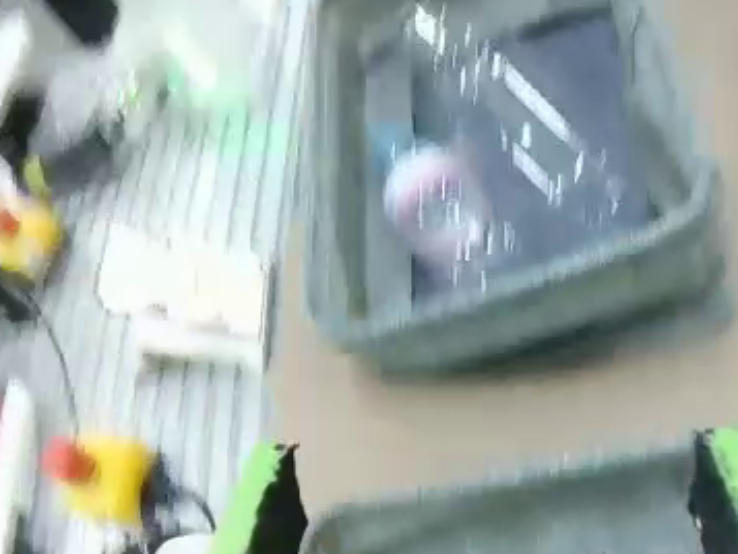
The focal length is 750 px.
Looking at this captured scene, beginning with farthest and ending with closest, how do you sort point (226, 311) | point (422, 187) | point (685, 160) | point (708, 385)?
point (226, 311) → point (422, 187) → point (708, 385) → point (685, 160)

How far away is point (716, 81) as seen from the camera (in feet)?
1.454

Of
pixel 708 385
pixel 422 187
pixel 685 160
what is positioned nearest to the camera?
pixel 685 160

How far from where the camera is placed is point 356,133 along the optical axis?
0.514 metres

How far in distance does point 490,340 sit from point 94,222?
2.106 feet

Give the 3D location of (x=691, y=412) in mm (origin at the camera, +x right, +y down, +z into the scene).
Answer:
(166, 73, 357)

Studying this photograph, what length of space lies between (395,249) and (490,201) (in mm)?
68

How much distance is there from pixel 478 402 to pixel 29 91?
0.902 meters

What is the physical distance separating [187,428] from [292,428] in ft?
0.800

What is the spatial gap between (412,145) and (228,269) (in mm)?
253

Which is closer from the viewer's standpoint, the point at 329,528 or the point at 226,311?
the point at 329,528

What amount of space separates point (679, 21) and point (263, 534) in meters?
0.488

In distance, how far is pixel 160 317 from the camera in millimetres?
647

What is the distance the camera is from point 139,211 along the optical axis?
2.729ft

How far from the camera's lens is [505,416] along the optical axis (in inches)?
15.87

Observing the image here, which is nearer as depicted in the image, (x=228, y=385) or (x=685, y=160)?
(x=685, y=160)

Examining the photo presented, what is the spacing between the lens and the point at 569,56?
19.57 inches

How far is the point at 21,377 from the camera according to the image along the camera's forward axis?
0.799m

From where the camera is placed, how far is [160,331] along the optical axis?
0.643 metres

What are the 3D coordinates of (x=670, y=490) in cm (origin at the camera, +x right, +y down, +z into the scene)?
(14.0, 10.4, 32.3)

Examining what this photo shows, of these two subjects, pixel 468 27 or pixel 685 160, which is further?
pixel 468 27

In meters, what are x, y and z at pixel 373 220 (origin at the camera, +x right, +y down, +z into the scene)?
(0.002, -0.037, 0.489)

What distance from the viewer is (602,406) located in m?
0.381
